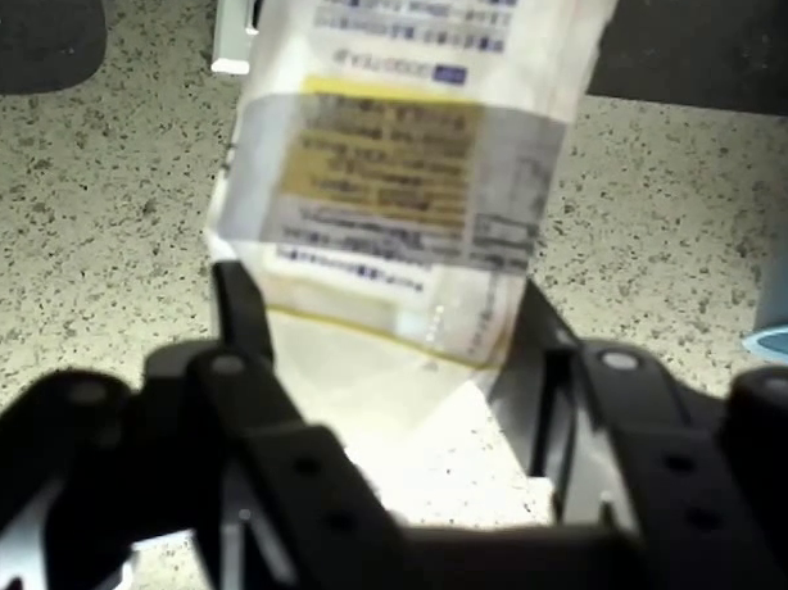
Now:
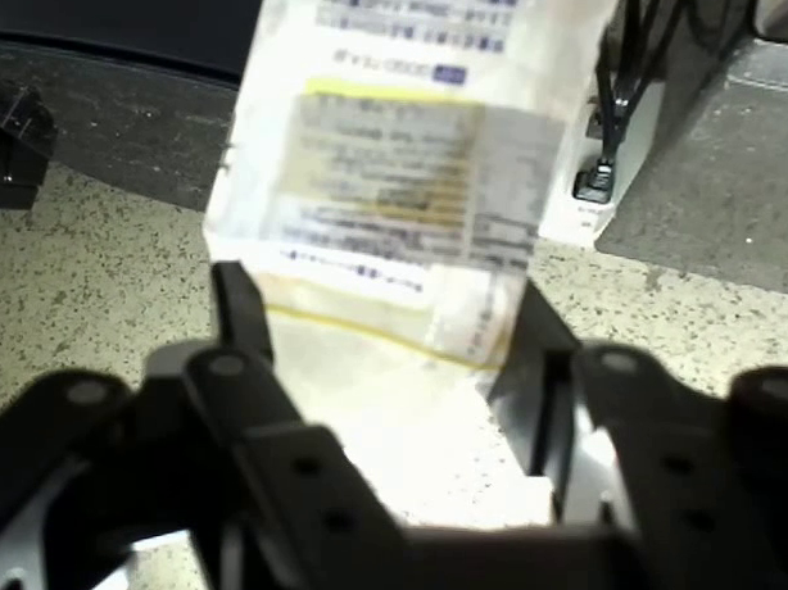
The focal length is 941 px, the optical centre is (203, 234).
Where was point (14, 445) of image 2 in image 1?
on the gripper
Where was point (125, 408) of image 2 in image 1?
on the gripper
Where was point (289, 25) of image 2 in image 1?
moved
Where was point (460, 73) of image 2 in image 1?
moved
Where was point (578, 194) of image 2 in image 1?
[259, 26]
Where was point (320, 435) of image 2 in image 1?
on the gripper
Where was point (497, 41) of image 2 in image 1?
moved
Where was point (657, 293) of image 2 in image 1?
hidden
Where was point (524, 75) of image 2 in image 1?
moved
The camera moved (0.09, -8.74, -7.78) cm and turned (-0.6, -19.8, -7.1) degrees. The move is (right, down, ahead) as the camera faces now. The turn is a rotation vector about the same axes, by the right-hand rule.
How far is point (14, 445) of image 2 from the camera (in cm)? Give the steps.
In image 1: it moves with the camera, so can't triangulate
Estimated depth ~ 10.8 cm
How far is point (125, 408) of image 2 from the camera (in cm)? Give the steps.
In image 1: it moves with the camera, so can't triangulate
Estimated depth ~ 11.8 cm
